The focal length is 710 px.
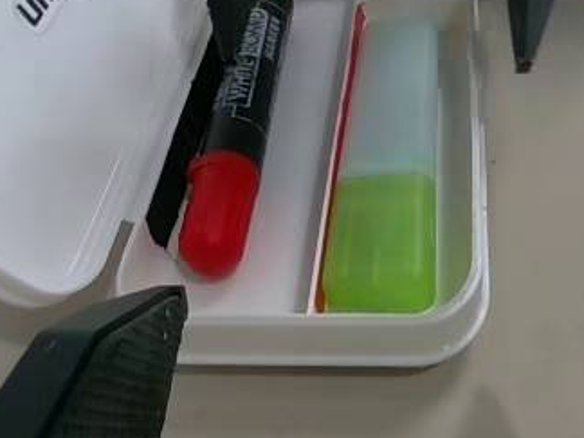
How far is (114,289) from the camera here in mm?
177

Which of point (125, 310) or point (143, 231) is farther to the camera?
point (143, 231)

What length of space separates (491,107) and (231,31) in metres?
0.07

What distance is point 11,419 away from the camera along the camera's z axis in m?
0.07

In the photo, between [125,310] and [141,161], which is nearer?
[125,310]

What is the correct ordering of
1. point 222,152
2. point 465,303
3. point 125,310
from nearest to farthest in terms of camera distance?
point 125,310
point 465,303
point 222,152

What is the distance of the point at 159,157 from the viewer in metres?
0.19

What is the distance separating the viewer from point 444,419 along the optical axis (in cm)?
13.9

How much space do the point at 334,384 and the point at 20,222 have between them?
0.08 metres

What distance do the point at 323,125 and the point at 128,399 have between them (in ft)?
0.45

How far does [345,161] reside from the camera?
7.08 inches

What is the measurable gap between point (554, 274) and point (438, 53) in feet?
0.28

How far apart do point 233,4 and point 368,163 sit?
0.06 meters

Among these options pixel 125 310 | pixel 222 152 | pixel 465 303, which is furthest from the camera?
pixel 222 152

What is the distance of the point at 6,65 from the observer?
17.6 cm

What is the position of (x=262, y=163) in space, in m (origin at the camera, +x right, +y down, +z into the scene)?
(-0.008, -0.015, 0.196)

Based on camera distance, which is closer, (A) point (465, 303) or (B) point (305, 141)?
(A) point (465, 303)

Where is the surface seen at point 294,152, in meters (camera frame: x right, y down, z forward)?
(0.001, -0.019, 0.202)

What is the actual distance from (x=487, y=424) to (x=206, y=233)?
8.0 cm

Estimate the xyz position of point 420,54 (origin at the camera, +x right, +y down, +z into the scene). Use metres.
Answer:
(0.037, -0.047, 0.204)

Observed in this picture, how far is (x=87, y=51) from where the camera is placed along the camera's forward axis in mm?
195

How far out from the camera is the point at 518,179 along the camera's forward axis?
17.7 cm

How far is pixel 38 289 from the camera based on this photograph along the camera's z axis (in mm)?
157
